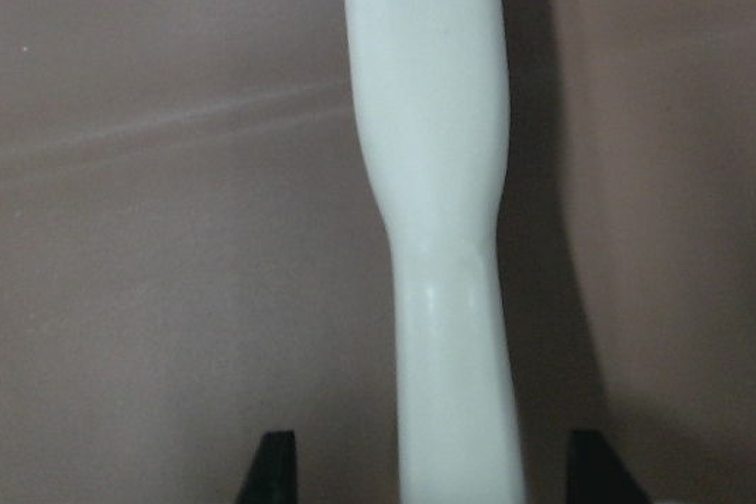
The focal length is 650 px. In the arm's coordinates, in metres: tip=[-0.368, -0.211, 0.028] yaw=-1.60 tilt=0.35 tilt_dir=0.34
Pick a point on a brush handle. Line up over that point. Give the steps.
Brush handle: at (428, 140)
Spot straight below the gripper: (439, 462)
Error right in the picture ≈ 0.002 m
Error up in the picture ≈ 0.074 m
Picture right, in the arm's axes = (cos(yaw), sin(yaw)) = (cos(-1.60), sin(-1.60)) = (-0.029, -1.000)
Picture up, in the arm's axes = (-sin(yaw), cos(yaw)) = (1.000, -0.029)
Move = error right × picture right + error up × picture up = 0.002 × (-0.029, -1.000) + 0.074 × (1.000, -0.029) = (0.074, -0.004) m
New position = tip + move = (-0.368, -0.211) + (0.074, -0.004) = (-0.294, -0.215) m
Distance to move = √(0.074² + (-0.004)²) = 0.074 m
Lined up before moving (within 0.02 m)? 0.074 ≥ 0.02, so no
